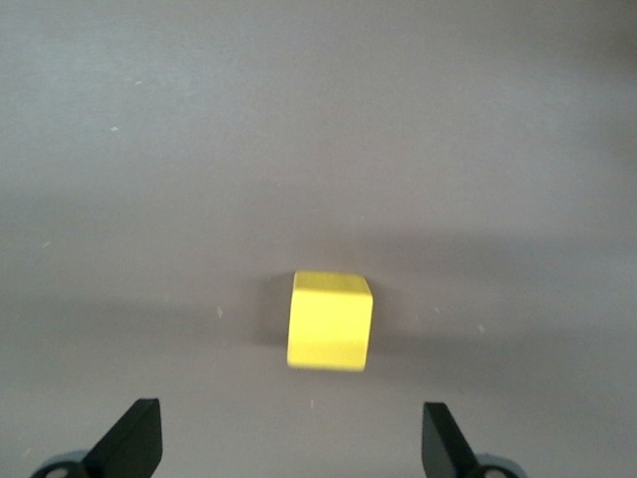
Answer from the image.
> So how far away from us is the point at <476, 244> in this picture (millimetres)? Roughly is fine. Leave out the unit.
312
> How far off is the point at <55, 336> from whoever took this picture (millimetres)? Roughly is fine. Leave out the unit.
326
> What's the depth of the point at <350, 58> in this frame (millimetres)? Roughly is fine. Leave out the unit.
288
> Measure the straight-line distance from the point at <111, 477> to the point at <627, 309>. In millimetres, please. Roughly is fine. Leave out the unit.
350
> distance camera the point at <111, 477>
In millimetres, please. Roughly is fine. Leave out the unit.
115
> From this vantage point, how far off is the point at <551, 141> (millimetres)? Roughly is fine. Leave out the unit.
298
